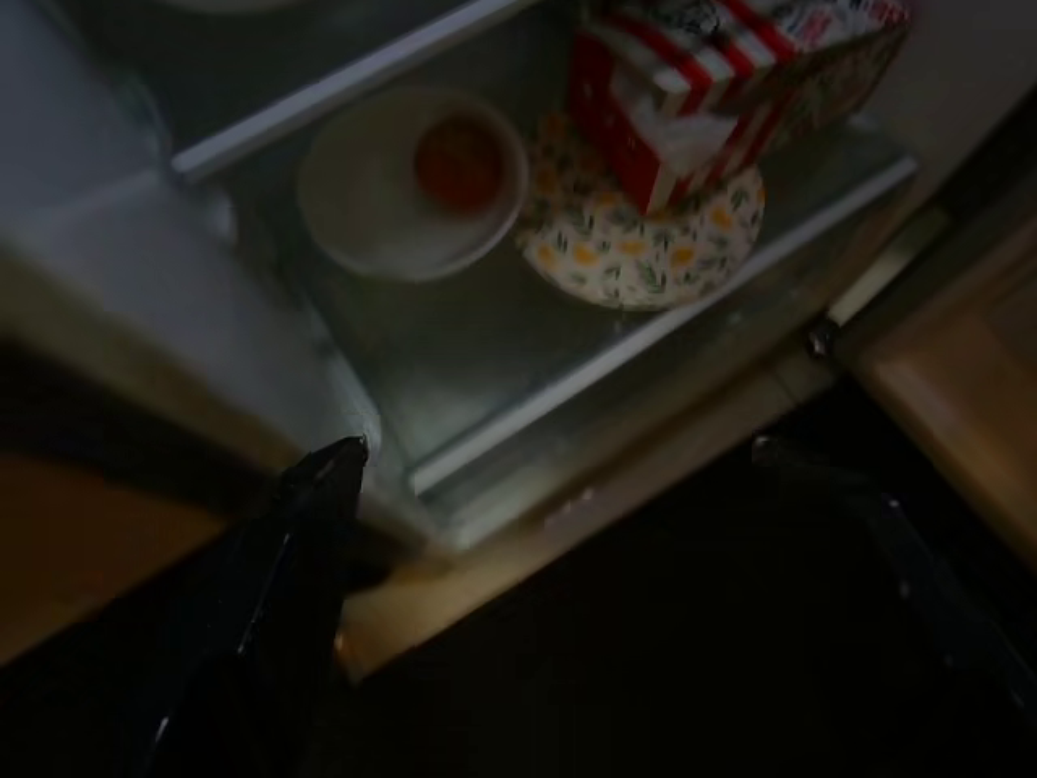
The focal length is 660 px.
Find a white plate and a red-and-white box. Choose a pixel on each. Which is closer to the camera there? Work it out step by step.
White plate: pixel (413, 187), depth: about 45.7 cm
Red-and-white box: pixel (695, 81), depth: about 37.5 cm
Comparison: 37.5 < 45.7
Closer to the camera: red-and-white box
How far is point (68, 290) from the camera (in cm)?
11.8
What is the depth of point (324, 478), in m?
0.091
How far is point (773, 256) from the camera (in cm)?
46.5
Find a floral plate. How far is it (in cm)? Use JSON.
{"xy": [648, 243], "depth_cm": 46.6}
